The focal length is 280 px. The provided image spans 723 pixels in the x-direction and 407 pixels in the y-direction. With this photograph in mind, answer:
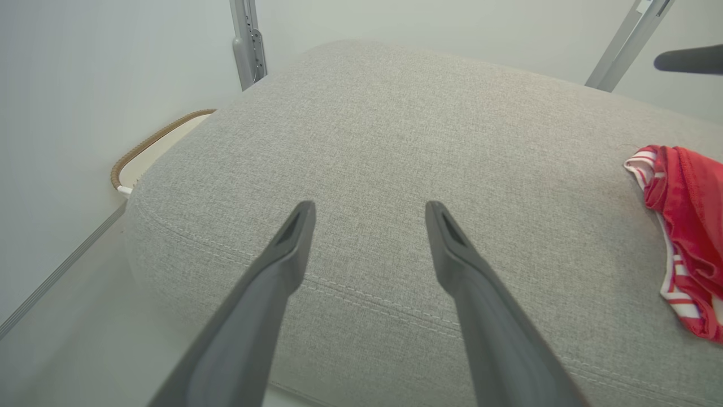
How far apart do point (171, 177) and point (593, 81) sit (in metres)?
0.93

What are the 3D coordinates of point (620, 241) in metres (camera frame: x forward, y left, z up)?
(0.207, -0.203, -0.037)

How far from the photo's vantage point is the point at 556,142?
282 mm

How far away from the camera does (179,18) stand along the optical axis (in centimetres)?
55.4

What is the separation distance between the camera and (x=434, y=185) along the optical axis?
0.760ft

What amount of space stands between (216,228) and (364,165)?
0.13 meters

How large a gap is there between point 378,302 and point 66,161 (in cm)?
52.4

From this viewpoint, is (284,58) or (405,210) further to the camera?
(284,58)

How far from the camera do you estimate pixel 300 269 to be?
0.279 ft

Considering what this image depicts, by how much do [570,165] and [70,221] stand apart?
0.69 metres

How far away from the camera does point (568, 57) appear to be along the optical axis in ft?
2.19

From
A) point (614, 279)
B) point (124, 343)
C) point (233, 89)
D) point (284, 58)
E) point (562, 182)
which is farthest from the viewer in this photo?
point (284, 58)

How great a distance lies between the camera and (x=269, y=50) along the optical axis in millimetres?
894

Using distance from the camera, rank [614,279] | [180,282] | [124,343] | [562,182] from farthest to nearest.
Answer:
[124,343] > [562,182] > [180,282] > [614,279]

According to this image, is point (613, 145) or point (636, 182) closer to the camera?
point (636, 182)

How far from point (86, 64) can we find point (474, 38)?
80.7 centimetres

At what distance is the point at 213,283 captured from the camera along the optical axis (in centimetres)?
20.9

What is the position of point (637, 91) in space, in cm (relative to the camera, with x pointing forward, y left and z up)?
(66.7, -70.4, 26.2)

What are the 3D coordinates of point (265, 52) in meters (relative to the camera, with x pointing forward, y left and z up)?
(0.904, 0.317, 0.470)

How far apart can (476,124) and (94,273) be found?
0.66 metres

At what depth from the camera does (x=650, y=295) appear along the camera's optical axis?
7.26 inches

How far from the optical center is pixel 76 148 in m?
0.41

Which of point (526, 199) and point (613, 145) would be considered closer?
point (526, 199)
